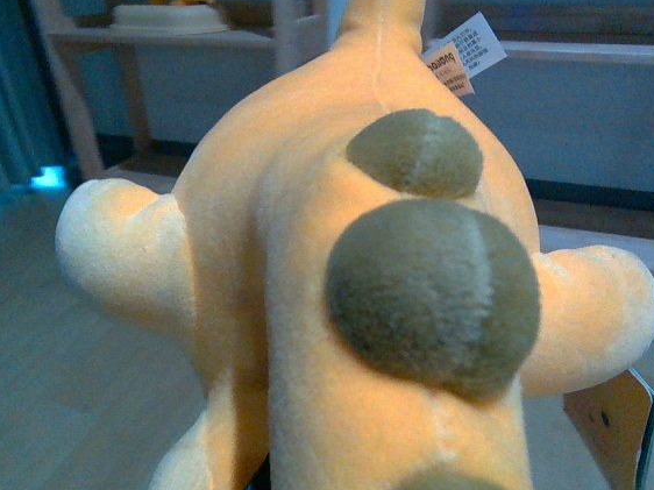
Going straight from the orange-yellow plush animal @ (x=327, y=271) to the point at (x=425, y=231) covers 0.014 m.
The picture puts the point at (x=425, y=231) at a depth of 0.062 m.
From the viewpoint of this photo, the orange-yellow plush animal @ (x=327, y=271) is 0.065 m away.
The point at (x=143, y=276) is at a depth of 0.115 m.
Measured point to point, the point at (x=119, y=225) and the point at (x=381, y=377) are 0.091 m apart.
The range from the camera to the point at (x=119, y=225) is 0.122 m.
Between the point at (x=28, y=360) and the point at (x=40, y=457), the lens is nearest to the point at (x=40, y=457).
